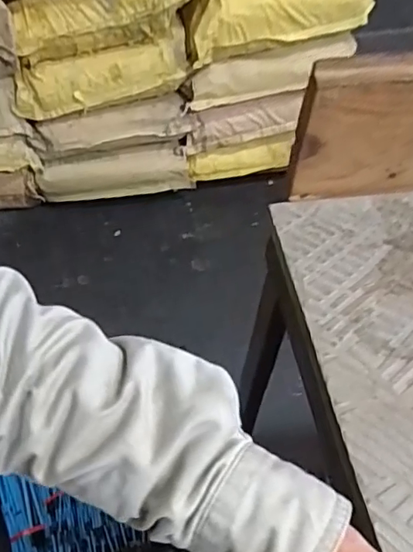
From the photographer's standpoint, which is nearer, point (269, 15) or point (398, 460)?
point (398, 460)

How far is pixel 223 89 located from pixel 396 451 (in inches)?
46.42

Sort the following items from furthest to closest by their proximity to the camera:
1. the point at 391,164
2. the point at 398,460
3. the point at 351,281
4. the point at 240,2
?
the point at 240,2 > the point at 391,164 > the point at 351,281 > the point at 398,460

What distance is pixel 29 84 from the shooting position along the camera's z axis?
1.27 meters

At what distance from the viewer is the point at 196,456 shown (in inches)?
9.06

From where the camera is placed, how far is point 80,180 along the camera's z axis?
144.5cm

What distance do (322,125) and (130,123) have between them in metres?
1.07

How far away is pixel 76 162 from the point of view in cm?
142.3

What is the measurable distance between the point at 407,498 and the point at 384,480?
1.4 centimetres

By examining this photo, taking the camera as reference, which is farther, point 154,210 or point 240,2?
point 154,210

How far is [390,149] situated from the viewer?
0.42 metres

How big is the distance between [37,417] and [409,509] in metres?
0.20

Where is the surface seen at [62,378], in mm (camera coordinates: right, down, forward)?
(-68, 49, 236)

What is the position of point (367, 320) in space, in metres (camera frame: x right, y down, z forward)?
(0.104, 0.033, 0.364)

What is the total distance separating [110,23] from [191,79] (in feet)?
0.70

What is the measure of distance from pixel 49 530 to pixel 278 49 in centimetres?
114.8

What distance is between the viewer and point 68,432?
0.23m

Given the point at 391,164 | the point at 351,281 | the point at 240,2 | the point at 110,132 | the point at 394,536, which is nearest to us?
the point at 394,536

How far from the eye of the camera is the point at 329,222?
42.2 cm

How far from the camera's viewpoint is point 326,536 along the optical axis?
0.23 m

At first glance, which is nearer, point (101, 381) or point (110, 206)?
point (101, 381)

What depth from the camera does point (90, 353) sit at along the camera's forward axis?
0.802 feet

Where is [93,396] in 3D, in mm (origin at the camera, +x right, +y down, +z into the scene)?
(-52, 56, 232)
